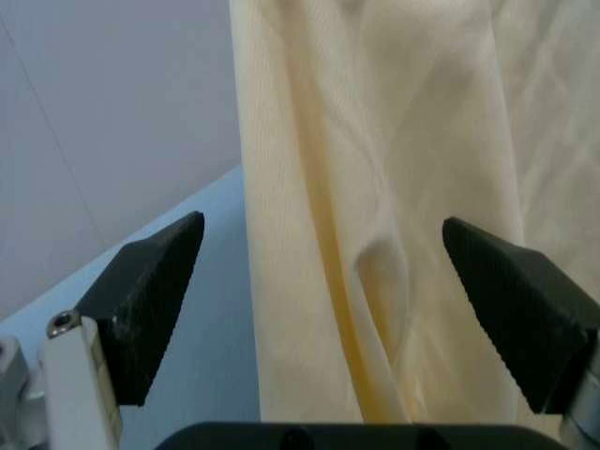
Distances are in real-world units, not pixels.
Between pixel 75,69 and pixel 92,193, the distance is 0.12 m.
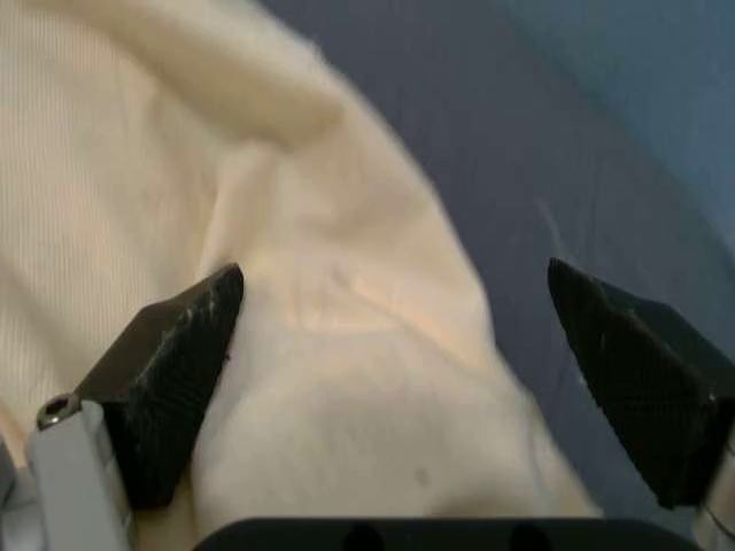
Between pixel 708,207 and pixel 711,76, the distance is 0.10 m.
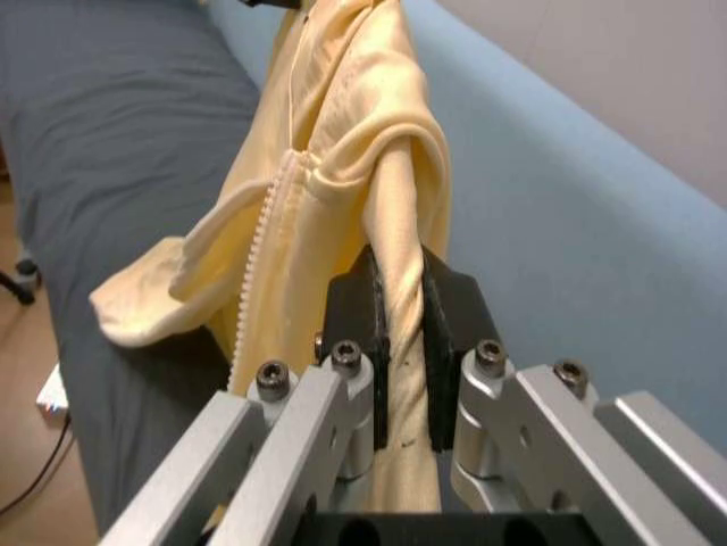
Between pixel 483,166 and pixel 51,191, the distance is 0.79 m.
